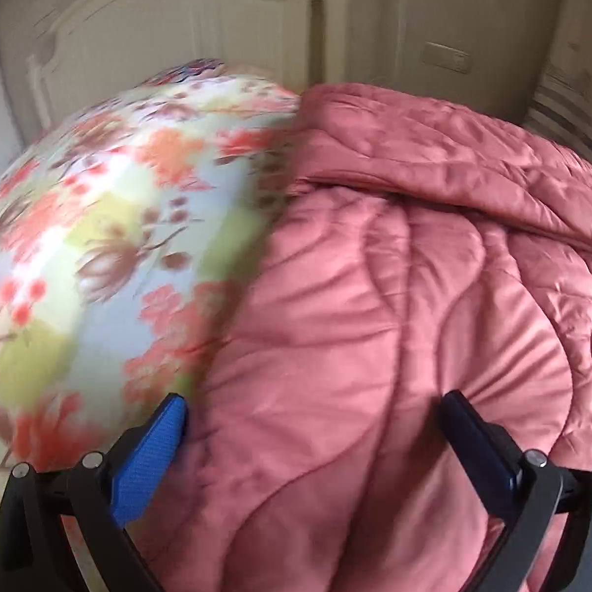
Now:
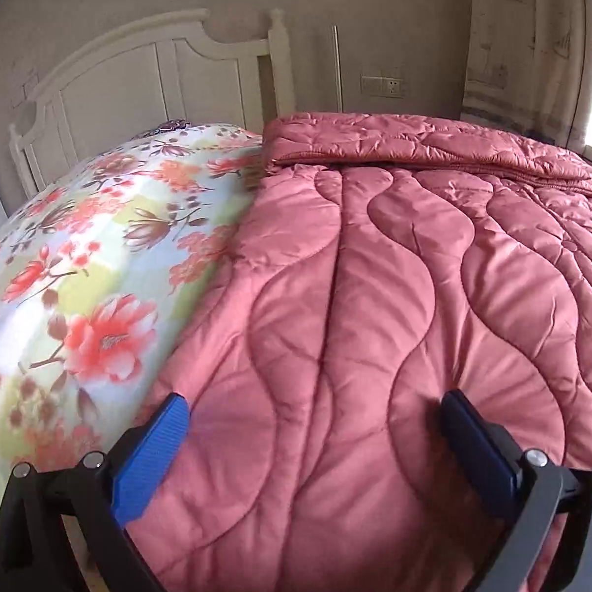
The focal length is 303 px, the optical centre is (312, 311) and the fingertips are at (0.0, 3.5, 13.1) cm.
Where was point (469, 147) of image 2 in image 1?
[587, 216]
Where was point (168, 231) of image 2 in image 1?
[134, 270]
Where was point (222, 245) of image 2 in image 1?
[204, 334]
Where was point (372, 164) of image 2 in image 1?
[454, 210]
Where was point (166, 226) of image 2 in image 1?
[134, 257]
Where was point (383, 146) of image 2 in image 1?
[481, 188]
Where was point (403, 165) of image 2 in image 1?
[497, 219]
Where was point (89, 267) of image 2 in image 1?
[31, 327]
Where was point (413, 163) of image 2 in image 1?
[513, 221]
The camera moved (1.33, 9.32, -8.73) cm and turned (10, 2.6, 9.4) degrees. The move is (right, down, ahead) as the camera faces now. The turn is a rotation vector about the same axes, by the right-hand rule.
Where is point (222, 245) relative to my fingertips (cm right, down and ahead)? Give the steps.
Same point in image 1: (204, 334)
Lens distortion: small
Corrected for the turn = (204, 334) rotated by (-10, -2.6, -9.4) degrees = (194, 409)
Parallax in y = 409 - 245 = 164 px
Pixels from centre = 409 - 311 = 98 px
Depth = (focal length · move down - pixels from centre · move ahead) / parallax = (303 · 9.32 - 98 · (-8.73)) / 164 = (2823.96 - (-855.54)) / 164 = 3679.5 / 164 = 22.4 cm
Right of the camera ≈ -7.0 cm
Down from the camera ≈ -5.1 cm
Offset = (right, down, depth) - fingertips = (-7.0, -5.1, 22.4) - (0.0, 3.5, 13.1) = (-7.0, -8.6, 9.3) cm
Between the fingers? no
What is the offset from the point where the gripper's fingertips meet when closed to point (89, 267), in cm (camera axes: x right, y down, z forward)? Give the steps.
Same point in image 1: (31, 327)
Lens distortion: too large to triangulate
Estimated depth ≈ 19.3 cm
Right of the camera ≈ -17.9 cm
Down from the camera ≈ -3.5 cm
Offset = (right, down, depth) - fingertips = (-17.9, -3.5, 19.3) - (0.0, 3.5, 13.1) = (-17.9, -7.0, 6.2) cm
Between the fingers? no
